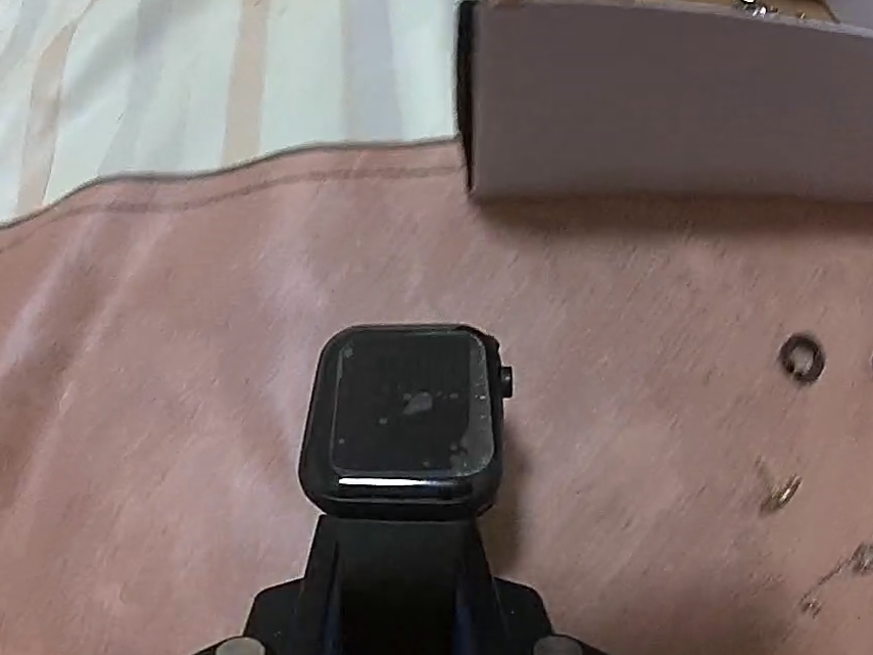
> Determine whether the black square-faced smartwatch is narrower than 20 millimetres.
No
